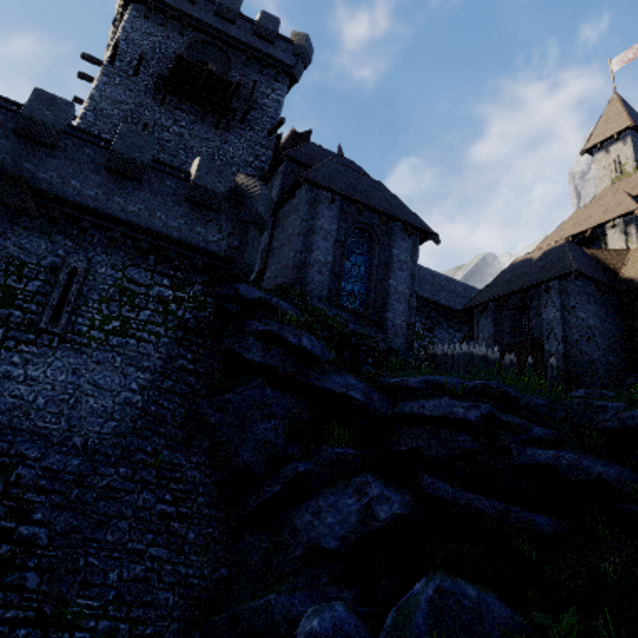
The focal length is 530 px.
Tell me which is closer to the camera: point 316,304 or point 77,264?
point 77,264

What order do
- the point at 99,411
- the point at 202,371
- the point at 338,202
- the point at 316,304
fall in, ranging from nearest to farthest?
1. the point at 99,411
2. the point at 202,371
3. the point at 316,304
4. the point at 338,202

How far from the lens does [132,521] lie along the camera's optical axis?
15920 mm

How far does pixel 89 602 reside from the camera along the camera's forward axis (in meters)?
14.8

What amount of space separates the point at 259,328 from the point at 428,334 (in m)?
24.2

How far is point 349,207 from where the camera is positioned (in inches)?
904

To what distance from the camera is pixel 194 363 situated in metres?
18.1

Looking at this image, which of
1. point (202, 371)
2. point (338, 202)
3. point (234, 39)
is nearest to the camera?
point (202, 371)

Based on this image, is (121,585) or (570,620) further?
(121,585)

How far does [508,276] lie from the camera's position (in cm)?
2854

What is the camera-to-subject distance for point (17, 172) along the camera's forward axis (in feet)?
53.2

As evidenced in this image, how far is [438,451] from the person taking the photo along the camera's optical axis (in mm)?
16920

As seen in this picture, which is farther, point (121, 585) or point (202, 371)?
point (202, 371)

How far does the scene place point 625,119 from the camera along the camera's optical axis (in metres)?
38.4

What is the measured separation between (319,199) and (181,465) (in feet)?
37.8

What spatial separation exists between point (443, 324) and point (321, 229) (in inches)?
852

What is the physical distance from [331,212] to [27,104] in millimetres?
12017

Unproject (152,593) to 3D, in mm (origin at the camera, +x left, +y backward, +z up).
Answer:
(4518, -15528, -7192)

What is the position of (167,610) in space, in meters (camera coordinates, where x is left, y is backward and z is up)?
(4.10, -15.55, -7.59)

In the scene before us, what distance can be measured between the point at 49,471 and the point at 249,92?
21.7 meters

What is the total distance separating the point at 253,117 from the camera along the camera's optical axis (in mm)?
28518

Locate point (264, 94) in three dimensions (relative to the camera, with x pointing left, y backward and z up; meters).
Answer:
(3.17, -29.32, 13.15)

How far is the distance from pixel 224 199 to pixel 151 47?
13549 millimetres
